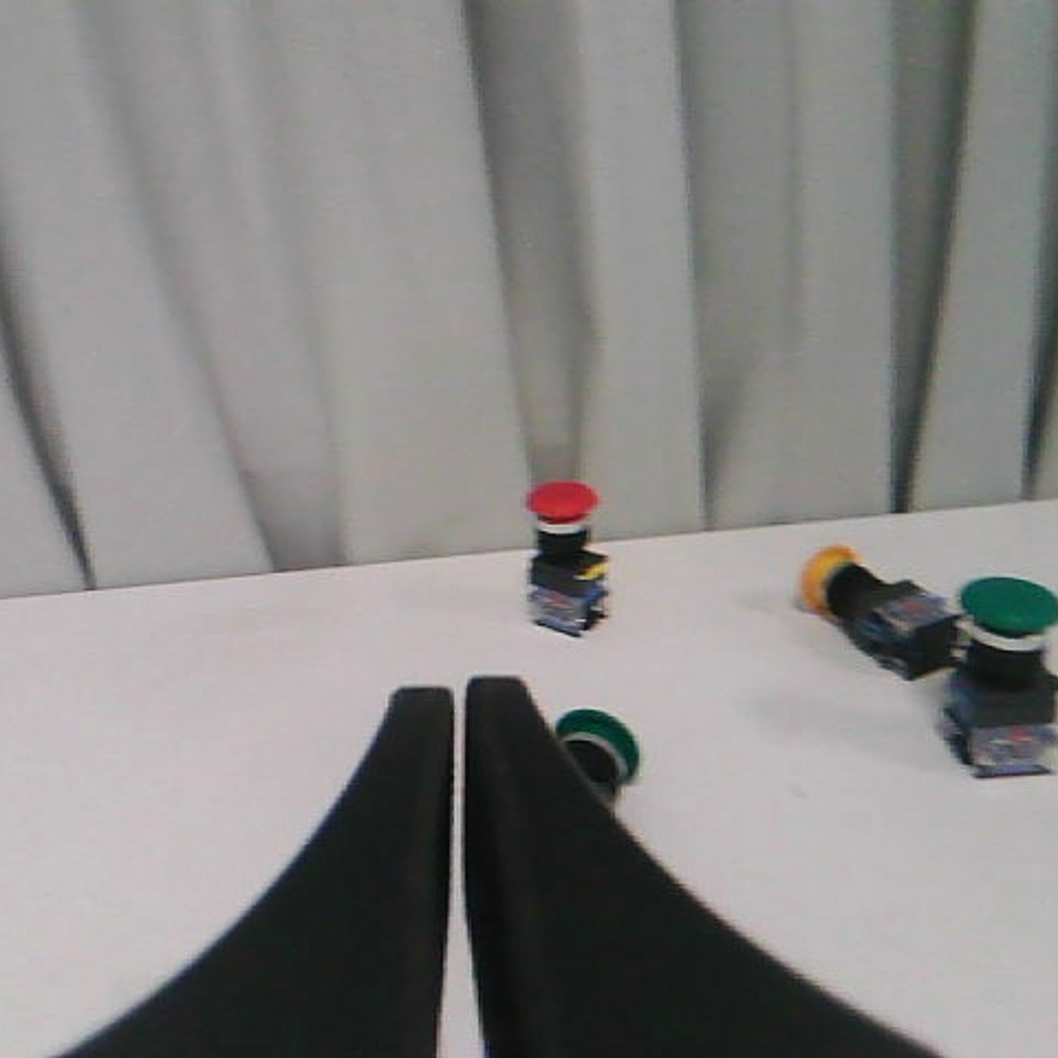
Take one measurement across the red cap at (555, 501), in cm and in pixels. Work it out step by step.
Physical size ≈ 3.5 cm
Edge pixels: (527, 501), (596, 501)
Apparent size = 596 − 527 = 69 px
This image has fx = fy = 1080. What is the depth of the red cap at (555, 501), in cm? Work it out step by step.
Distance from the camera = focal length × physical size / apparent size = 1080 × 3.5 / 69 = 54.8 cm
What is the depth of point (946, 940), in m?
0.367
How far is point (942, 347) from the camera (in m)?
0.639
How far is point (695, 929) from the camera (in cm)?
7.1
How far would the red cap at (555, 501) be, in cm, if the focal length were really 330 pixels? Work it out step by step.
Distance from the camera = focal length × physical size / apparent size = 330 × 3.5 / 69 = 16.7 cm
